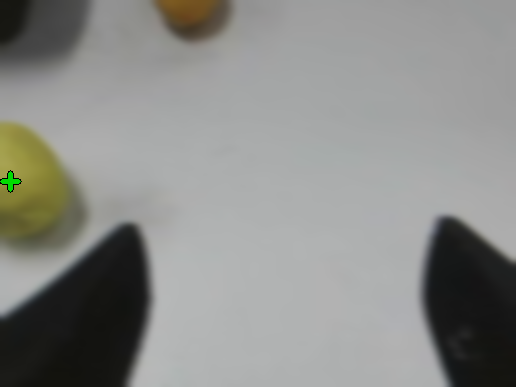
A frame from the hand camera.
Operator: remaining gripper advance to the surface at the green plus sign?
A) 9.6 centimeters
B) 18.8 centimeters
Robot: B) 18.8 centimeters
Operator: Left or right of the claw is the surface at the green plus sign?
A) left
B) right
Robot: A) left
